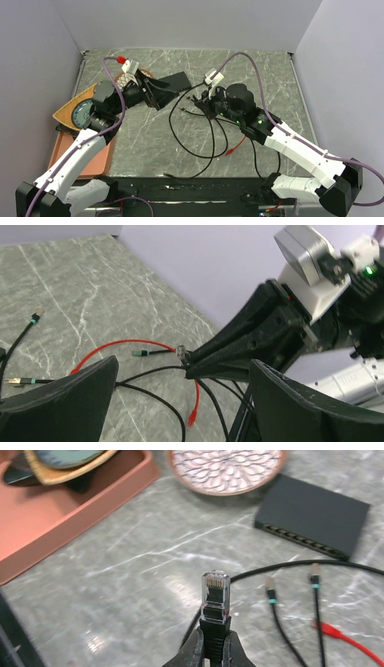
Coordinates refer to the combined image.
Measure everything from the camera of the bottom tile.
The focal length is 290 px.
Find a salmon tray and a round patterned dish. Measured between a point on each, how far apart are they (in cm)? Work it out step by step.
Salmon tray: at (73, 496), depth ≈ 49.3 cm
Round patterned dish: at (225, 456), depth ≈ 51.7 cm
Difference in the image plane ≈ 27.5 cm
Depth difference = 51.7 − 49.3 = 2.4 cm
Straight-line distance = √(difference in the image plane² + depth difference²) = √(27.5² + 2.4²) = 27.6 cm
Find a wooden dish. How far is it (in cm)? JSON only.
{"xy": [54, 475], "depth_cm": 43.2}
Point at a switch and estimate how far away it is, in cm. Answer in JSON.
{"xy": [313, 516], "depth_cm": 44.4}
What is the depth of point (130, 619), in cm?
42.7
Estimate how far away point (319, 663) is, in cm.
39.1
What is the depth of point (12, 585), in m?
0.458
